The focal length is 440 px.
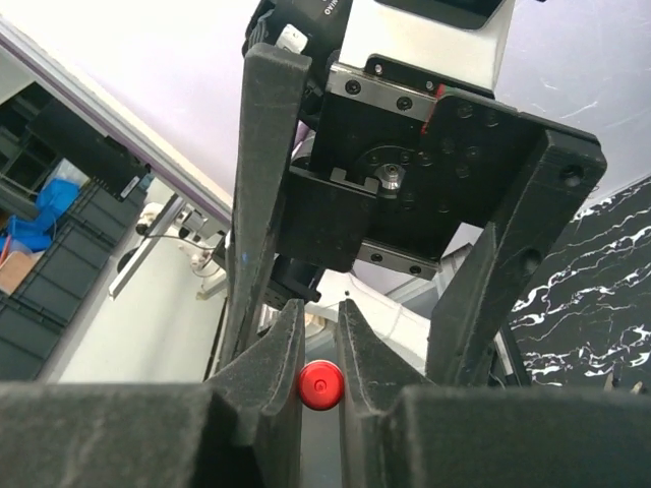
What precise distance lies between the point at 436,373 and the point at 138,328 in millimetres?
2287

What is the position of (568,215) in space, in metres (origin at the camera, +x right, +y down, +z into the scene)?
(0.085, -0.010, 0.153)

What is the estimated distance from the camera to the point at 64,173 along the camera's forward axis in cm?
271.7

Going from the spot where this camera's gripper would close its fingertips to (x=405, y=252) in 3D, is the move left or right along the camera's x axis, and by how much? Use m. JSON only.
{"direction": "right", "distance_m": 0.039}

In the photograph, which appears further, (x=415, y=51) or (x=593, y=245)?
(x=593, y=245)

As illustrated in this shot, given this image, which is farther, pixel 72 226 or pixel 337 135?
pixel 72 226

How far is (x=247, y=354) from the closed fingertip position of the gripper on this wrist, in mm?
56

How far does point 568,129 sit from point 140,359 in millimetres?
2319

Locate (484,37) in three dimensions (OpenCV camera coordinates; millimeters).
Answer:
(55, -72, 153)

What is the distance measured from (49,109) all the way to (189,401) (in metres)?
0.919

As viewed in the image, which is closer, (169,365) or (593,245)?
(593,245)

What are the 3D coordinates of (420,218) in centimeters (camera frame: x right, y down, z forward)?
(4.1, -1.1, 19.2)

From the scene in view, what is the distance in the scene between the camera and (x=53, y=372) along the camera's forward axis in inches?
81.07

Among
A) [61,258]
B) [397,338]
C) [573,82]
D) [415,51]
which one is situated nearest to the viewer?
[415,51]

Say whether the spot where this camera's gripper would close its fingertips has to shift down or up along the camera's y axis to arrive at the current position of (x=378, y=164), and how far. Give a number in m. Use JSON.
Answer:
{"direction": "up", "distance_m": 0.053}

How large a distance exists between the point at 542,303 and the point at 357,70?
0.633 m

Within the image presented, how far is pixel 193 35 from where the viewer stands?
624 mm

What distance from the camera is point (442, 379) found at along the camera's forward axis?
164 millimetres

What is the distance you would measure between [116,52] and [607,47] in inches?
27.83

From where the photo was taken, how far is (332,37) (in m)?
0.214

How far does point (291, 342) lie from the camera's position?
0.101 meters

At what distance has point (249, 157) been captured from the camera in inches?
6.15

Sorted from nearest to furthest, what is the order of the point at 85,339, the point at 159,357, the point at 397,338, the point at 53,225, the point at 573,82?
the point at 397,338
the point at 573,82
the point at 85,339
the point at 159,357
the point at 53,225

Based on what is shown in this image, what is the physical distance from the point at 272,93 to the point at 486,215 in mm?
99

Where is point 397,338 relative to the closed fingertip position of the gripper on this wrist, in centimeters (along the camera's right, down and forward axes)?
(8.8, 9.3, 38.3)

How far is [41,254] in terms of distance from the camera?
2.375 meters

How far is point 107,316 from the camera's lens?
6.999 feet
